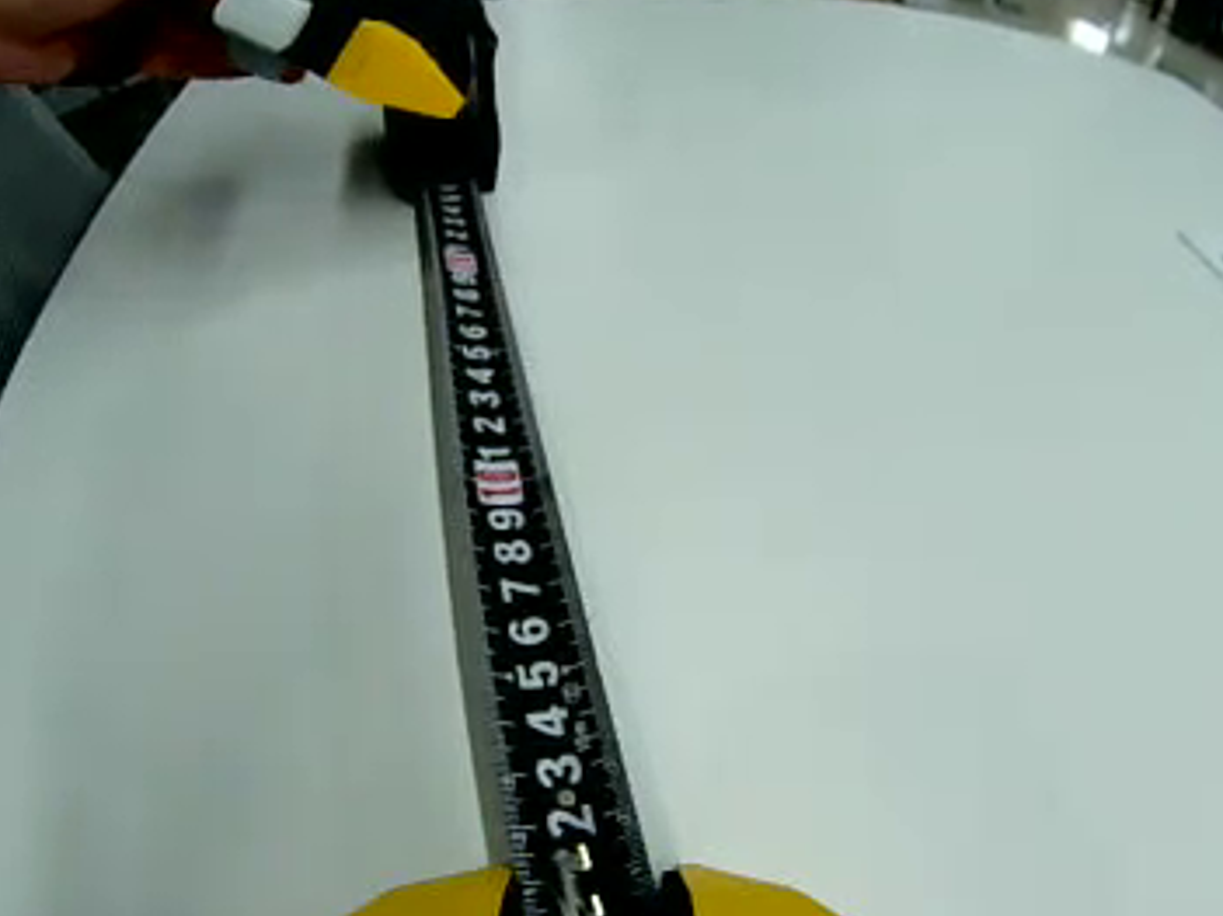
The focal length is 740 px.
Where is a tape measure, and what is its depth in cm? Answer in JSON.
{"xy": [555, 781], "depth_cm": 12.2}
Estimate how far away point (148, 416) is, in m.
0.198
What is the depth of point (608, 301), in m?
0.230
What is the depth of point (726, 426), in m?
0.192
